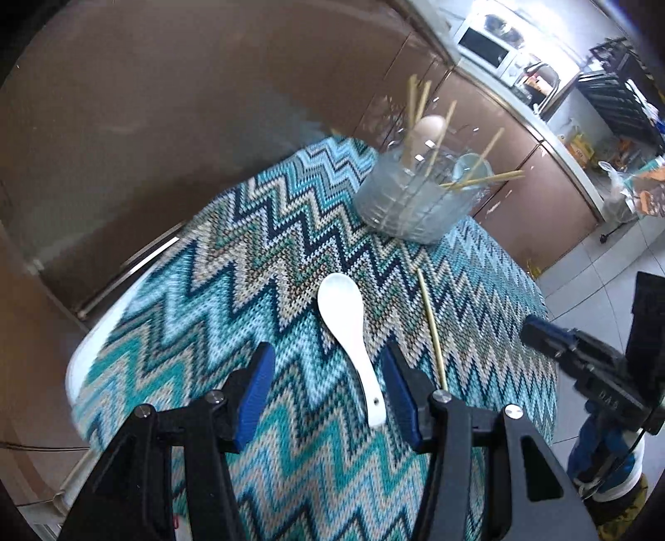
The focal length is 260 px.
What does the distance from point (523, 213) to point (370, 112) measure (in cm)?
83.9

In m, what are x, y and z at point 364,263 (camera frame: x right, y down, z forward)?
(0.038, -0.018, 0.273)

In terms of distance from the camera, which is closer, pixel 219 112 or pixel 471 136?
pixel 219 112

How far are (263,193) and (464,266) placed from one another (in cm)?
30.6

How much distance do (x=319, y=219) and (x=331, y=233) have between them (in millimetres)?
22

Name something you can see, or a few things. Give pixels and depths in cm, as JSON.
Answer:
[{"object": "white spoon", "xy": [347, 328], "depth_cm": 21.4}]

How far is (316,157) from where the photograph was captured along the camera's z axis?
1.150ft

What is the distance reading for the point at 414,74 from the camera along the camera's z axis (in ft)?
1.510

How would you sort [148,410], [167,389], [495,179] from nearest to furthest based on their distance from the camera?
[148,410], [167,389], [495,179]

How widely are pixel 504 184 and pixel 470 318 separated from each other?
88.0cm

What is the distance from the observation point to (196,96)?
14.5 cm

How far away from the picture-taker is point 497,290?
36.3 centimetres

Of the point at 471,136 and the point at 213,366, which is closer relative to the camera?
the point at 213,366

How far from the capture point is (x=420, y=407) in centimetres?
7.5

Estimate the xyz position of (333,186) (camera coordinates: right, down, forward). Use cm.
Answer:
(0.6, -12.7, 32.8)

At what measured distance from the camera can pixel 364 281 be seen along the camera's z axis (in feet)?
0.852

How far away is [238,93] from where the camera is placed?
17.9 cm

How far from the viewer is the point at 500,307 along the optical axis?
0.342 metres
